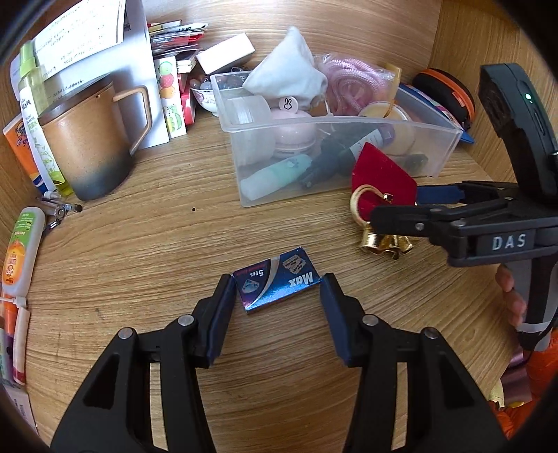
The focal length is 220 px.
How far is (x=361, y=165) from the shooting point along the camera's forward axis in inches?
5.92

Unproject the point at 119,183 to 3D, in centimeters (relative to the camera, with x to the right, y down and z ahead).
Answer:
(-16.9, -4.5, 17.8)

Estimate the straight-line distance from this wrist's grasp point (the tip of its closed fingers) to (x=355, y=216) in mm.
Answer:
71

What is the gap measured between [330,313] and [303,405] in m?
0.057

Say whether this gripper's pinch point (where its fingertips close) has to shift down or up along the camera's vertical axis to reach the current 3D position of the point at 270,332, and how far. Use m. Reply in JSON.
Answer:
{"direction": "down", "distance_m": 0.027}

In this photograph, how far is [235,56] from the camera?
20.9 cm

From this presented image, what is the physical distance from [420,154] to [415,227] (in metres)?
0.128

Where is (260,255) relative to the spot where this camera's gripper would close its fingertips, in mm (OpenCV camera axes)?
(-13, -15, 14)

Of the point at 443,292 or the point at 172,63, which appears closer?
the point at 443,292

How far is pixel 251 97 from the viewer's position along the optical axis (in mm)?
161

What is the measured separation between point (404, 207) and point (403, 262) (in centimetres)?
5.6

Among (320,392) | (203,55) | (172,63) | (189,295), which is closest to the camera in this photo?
(320,392)

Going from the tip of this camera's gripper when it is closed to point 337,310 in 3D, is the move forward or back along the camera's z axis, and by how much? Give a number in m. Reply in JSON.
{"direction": "back", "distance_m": 0.043}

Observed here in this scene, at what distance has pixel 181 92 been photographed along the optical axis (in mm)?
202

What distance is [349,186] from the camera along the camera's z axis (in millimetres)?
191

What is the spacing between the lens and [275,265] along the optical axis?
0.422 feet

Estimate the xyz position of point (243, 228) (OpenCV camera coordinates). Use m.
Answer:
(-0.026, 0.002, 0.158)

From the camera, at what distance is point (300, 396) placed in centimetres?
8.9

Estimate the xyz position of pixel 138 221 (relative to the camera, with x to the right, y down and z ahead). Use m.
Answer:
(-0.120, -0.003, 0.155)

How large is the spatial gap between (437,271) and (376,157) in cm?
10.8

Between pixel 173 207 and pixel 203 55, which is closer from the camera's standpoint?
pixel 173 207

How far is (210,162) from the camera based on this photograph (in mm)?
206

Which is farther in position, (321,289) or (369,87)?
(369,87)

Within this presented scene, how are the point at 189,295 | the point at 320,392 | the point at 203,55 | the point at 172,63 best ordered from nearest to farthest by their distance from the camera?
the point at 320,392
the point at 189,295
the point at 172,63
the point at 203,55

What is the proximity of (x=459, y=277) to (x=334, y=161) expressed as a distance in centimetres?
15.3

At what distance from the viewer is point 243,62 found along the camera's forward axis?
9.67 inches

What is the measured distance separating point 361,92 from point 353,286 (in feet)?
0.664
